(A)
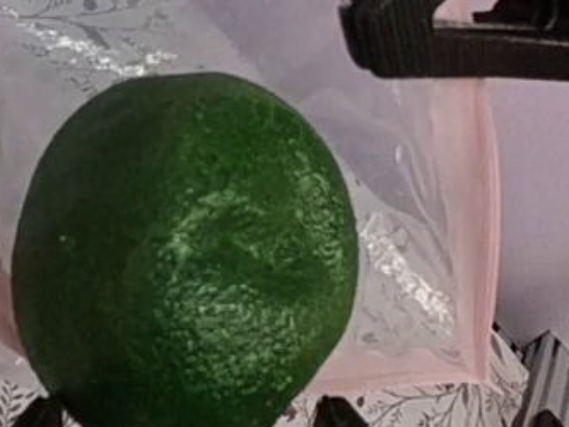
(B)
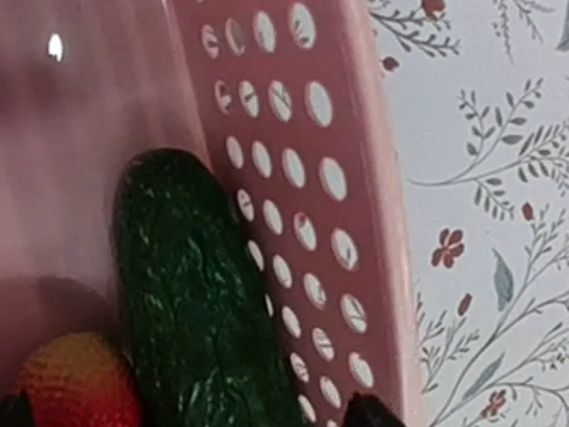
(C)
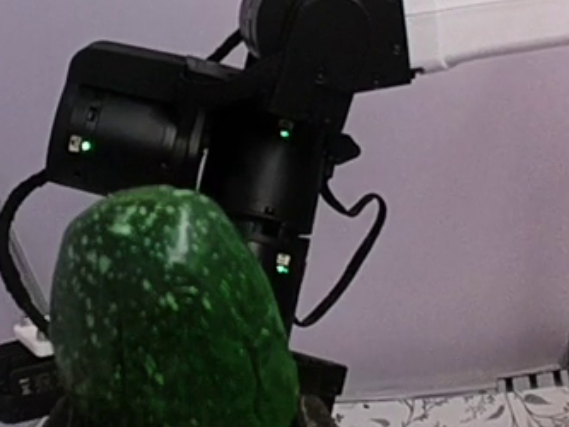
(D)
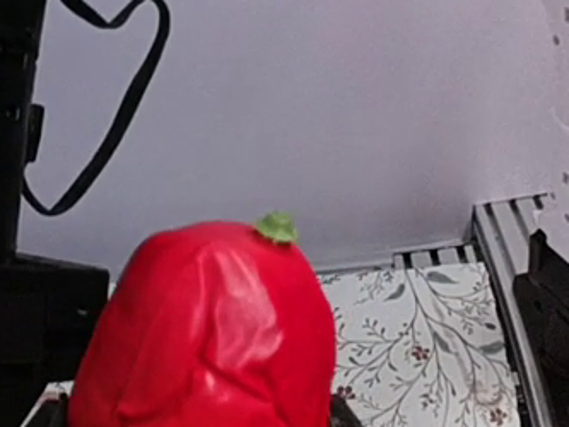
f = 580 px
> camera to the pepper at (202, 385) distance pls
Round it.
approximately 7 centimeters
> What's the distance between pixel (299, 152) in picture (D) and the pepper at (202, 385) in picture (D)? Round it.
approximately 52 centimeters
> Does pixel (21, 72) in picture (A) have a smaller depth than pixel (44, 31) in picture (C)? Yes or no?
yes
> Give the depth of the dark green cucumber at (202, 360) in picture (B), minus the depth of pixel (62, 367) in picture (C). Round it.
6 centimeters
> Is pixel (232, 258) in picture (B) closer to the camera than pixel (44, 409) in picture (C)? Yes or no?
yes
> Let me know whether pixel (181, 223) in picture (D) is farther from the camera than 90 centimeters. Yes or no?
no
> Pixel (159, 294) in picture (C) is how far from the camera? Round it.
approximately 7 centimeters
